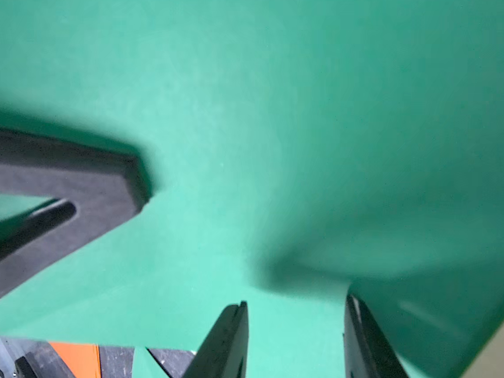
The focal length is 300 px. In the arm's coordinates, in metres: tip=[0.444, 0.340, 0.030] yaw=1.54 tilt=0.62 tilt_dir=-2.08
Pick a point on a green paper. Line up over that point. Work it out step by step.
Green paper: pixel (384, 85)
Where the gripper would land: (309, 309)
Error right in the picture ≈ 0.024 m
Error up in the picture ≈ 0.071 m
Picture right, in the arm's axes = (cos(yaw), sin(yaw)) = (cos(1.54), sin(1.54)) = (0.031, 1.000)
Picture up, in the arm's axes = (-sin(yaw), cos(yaw)) = (-1.000, 0.031)
Move = error right * picture right + error up * picture up = 0.024 * (0.031, 1.000) + 0.071 * (-1.000, 0.031) = (-0.070, 0.026) m
Goal = tip + move = (0.444, 0.340) + (-0.070, 0.026) = (0.374, 0.366) m
Length of the move = sqrt((-0.070)^2 + 0.026^2) = 0.075 m
Lined up before moving (within 0.02 m)? 0.075 >= 0.02, so no
